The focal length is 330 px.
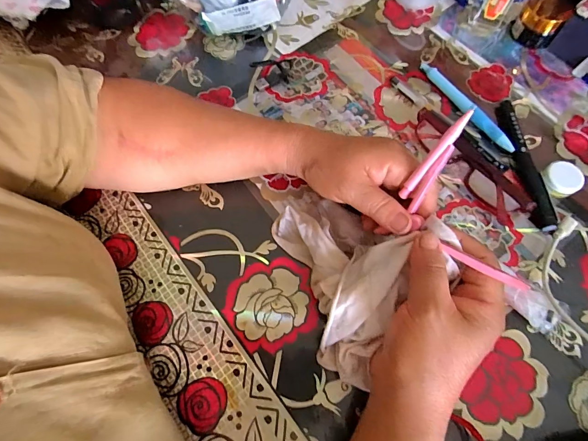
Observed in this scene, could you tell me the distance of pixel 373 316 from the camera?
227 millimetres

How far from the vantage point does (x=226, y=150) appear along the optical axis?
280 millimetres

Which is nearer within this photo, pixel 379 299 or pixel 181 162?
pixel 379 299

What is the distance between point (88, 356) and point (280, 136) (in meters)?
0.197

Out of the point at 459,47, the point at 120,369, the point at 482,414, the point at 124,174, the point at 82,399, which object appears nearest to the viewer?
the point at 82,399

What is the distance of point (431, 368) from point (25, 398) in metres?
0.214

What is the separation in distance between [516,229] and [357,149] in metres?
0.171

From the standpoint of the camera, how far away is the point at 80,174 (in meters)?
0.273

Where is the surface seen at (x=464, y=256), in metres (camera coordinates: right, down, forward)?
(0.110, 0.023, 0.216)

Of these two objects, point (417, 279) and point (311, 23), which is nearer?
point (417, 279)

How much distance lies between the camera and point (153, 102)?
28.1cm

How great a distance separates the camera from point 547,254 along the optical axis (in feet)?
0.937

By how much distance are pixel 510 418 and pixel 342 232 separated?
18.3 cm

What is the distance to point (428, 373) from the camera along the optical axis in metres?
0.190

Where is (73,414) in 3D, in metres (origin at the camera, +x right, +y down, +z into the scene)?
(-0.118, 0.104, 0.177)

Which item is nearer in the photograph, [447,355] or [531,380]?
[447,355]

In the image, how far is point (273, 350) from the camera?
0.875 feet

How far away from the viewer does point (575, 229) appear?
0.960 ft

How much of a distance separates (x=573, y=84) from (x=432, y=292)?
32.1cm

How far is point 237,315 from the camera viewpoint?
27.8 cm

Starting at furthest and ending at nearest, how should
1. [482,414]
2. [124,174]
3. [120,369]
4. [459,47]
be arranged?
[459,47], [124,174], [482,414], [120,369]

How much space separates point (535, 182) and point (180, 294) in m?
0.333

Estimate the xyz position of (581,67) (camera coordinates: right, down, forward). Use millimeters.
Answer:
(302, -161, 352)
